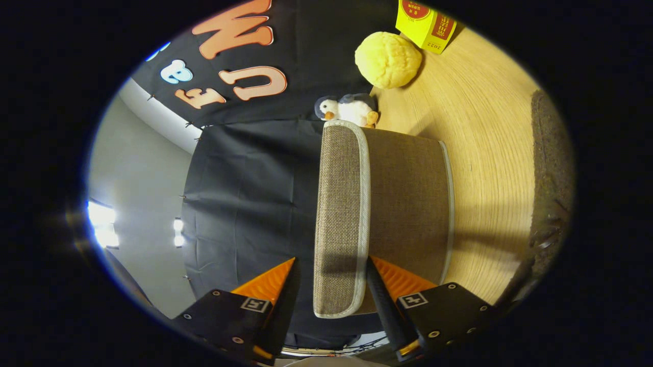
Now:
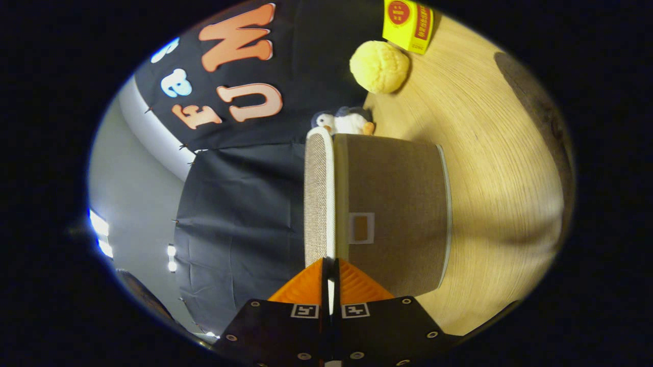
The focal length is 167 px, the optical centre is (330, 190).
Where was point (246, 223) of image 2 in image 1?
[250, 198]
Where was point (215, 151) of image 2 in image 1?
[221, 126]
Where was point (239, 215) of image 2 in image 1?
[244, 190]
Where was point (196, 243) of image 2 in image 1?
[202, 218]
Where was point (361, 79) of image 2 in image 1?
[365, 73]
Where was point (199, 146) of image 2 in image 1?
[205, 122]
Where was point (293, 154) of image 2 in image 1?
[298, 130]
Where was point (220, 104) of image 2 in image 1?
[223, 86]
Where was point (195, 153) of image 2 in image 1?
[201, 128]
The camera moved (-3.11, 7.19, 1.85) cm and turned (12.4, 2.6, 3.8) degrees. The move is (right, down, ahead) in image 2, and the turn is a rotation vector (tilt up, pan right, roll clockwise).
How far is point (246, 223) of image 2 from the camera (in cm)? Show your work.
In image 1: (250, 198)
Lens distortion: too large to triangulate
Depth ~ 89.8 cm
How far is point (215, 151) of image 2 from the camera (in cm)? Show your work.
In image 1: (221, 126)
Lens distortion: too large to triangulate
Depth ~ 113.4 cm
